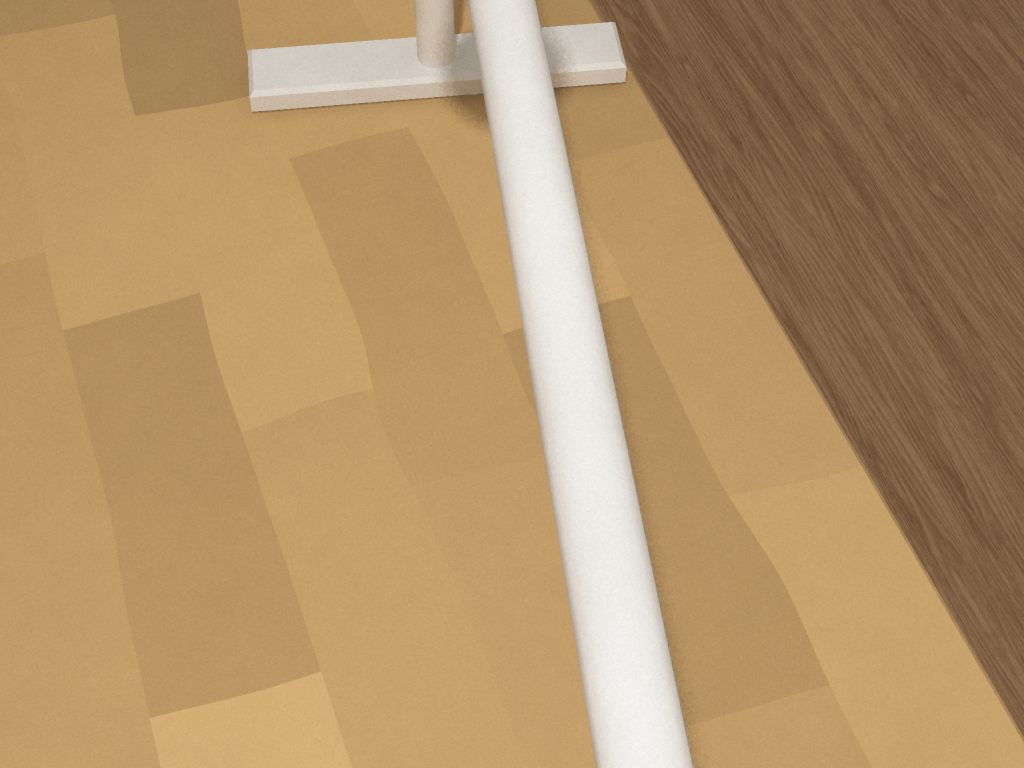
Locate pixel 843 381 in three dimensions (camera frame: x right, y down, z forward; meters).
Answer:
(0.289, -0.002, 1.477)

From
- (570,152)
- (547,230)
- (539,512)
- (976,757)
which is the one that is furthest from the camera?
(570,152)

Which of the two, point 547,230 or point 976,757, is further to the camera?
point 976,757

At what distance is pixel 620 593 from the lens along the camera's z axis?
29.6 cm

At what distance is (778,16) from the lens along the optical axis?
178.4 centimetres

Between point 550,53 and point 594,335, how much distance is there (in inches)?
16.25

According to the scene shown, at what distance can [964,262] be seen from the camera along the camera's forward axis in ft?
5.137

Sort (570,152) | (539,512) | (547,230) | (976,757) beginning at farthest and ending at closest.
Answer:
(570,152), (539,512), (976,757), (547,230)

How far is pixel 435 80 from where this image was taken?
0.717 meters

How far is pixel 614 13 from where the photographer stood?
1.786 meters

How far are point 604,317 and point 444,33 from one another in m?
0.148

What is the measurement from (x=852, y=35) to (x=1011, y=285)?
0.363 metres

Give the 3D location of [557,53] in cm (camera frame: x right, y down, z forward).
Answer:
(1.9, -14.1, 72.6)

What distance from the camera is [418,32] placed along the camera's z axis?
709 mm

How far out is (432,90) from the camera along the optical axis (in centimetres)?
72.0

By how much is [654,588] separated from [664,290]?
0.365 metres

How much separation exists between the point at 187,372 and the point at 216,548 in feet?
0.263

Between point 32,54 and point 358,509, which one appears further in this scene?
point 32,54

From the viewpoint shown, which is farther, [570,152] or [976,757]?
[570,152]

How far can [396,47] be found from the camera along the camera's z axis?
728mm

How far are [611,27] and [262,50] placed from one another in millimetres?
151

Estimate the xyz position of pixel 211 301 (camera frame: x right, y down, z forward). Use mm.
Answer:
(-116, -32, 653)

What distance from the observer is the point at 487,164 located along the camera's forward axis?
2.298 ft
